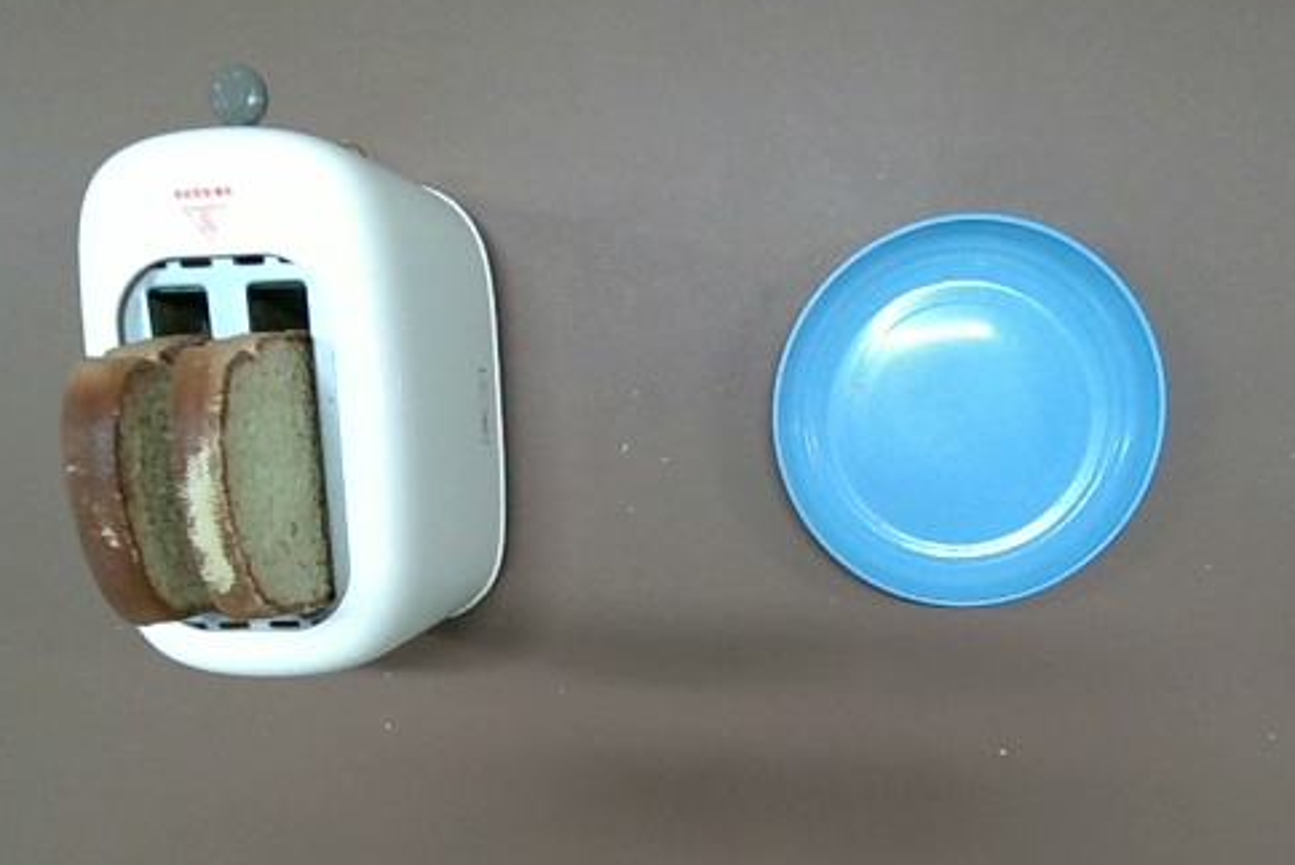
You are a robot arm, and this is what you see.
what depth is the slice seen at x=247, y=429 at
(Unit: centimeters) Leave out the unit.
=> 36.6
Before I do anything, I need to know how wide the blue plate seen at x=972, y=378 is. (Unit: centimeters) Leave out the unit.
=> 19.7
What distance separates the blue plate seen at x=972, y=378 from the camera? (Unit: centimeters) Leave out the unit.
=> 54.2
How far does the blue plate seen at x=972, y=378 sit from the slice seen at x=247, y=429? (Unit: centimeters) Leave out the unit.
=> 35.2
